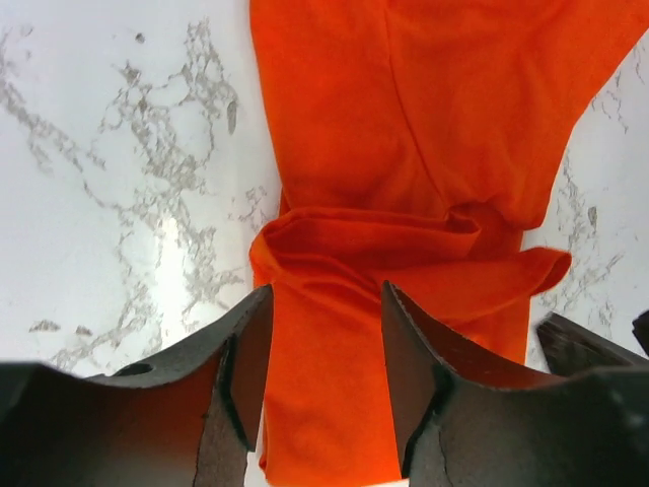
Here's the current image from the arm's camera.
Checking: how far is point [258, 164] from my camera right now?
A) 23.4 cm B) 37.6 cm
A
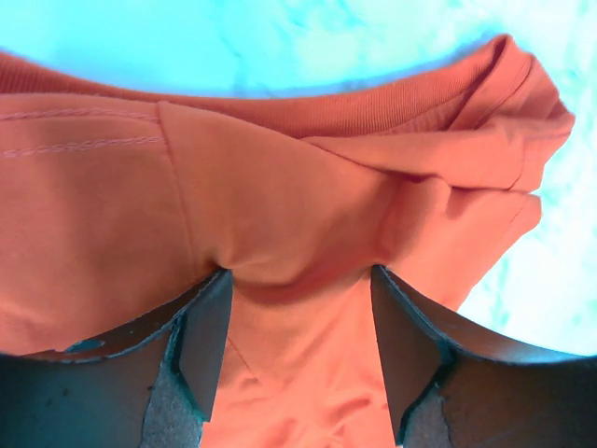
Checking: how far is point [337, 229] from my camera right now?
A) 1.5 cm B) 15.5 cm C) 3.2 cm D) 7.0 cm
B
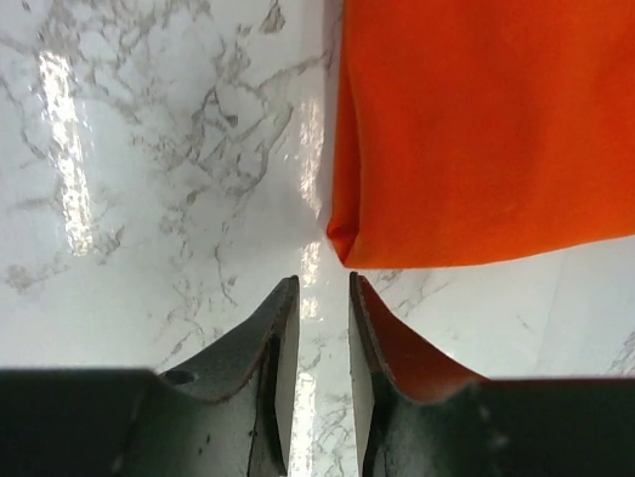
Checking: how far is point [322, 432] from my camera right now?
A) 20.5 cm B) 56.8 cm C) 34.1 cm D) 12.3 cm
A
